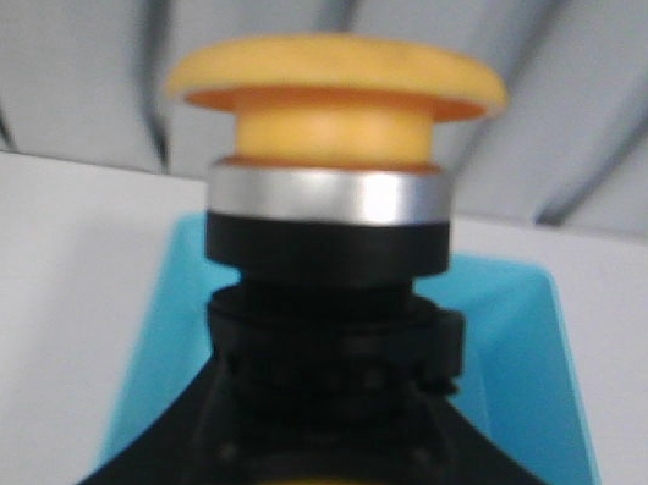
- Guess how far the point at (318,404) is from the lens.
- The depth is 2.7 inches.
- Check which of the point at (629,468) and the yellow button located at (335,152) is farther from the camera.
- That would be the point at (629,468).
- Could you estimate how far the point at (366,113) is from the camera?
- That's 2.7 inches.
